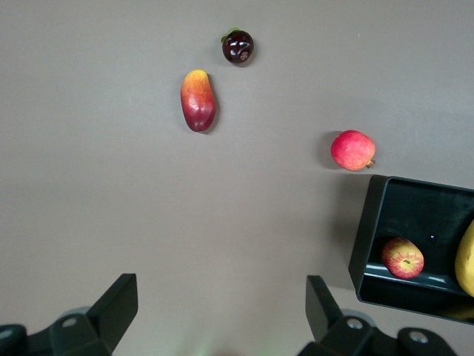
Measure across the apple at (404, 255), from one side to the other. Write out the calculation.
True span: about 6.9 cm
Endpoints: (389, 269), (416, 246)
Span in the image = sqrt((416 - 389)^2 + (269 - 246)^2) = 35 px
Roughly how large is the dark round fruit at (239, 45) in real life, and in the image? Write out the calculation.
True span: about 5.9 cm
Endpoints: (222, 47), (253, 45)
Span in the image = sqrt((253 - 222)^2 + (47 - 45)^2) = 31 px
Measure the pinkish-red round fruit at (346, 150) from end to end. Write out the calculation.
True span: about 7.7 cm
Endpoints: (331, 150), (375, 150)
Span in the image = 375 - 331 = 44 px
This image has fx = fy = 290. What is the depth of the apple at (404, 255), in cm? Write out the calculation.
Distance = focal length * true span / span in the image = 290 * 6.9 / 35 = 57.2 cm
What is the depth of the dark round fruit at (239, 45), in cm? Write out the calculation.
Distance = focal length * true span / span in the image = 290 * 5.9 / 31 = 55.2 cm
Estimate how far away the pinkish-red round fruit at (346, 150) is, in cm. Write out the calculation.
Distance = focal length * true span / span in the image = 290 * 7.7 / 44 = 50.8 cm
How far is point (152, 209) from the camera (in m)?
0.660
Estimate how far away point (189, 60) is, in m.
0.600
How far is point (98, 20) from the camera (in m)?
0.607
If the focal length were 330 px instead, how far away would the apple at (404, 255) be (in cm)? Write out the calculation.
Distance = focal length * true span / span in the image = 330 * 6.9 / 35 = 65.1 cm
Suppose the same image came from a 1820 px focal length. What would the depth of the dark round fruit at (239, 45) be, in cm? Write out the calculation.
Distance = focal length * true span / span in the image = 1820 * 5.9 / 31 = 346.4 cm
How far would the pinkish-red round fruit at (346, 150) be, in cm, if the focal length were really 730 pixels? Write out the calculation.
Distance = focal length * true span / span in the image = 730 * 7.7 / 44 = 127.8 cm
